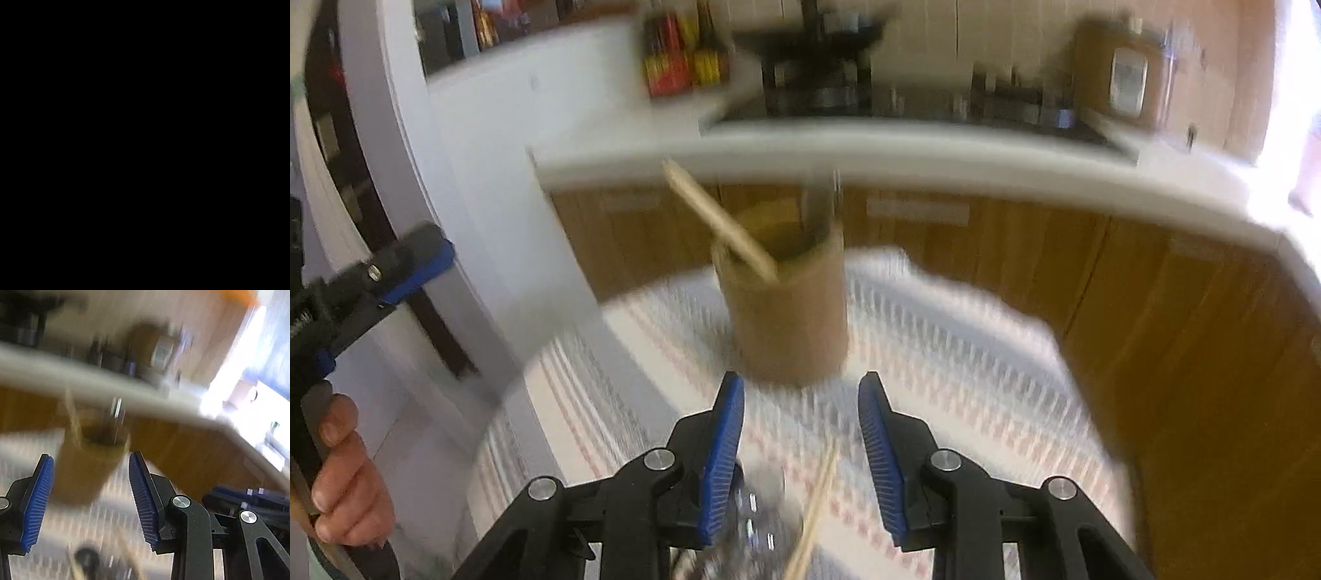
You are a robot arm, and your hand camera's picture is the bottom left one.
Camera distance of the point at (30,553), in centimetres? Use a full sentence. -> The estimated depth of the point at (30,553) from the camera is 24.8 centimetres.
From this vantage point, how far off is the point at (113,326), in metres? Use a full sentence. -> The distance between the lens and the point at (113,326) is 1.111 metres.
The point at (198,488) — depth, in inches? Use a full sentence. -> The point at (198,488) has a depth from the camera of 47.1 inches.
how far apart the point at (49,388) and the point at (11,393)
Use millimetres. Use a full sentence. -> Measured in 3D, the distance from the point at (49,388) to the point at (11,393) is 96 millimetres.
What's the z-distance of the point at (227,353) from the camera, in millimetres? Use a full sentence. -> Seen from the camera, the point at (227,353) lies at a depth of 1459 millimetres.
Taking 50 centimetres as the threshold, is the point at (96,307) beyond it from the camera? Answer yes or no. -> Yes
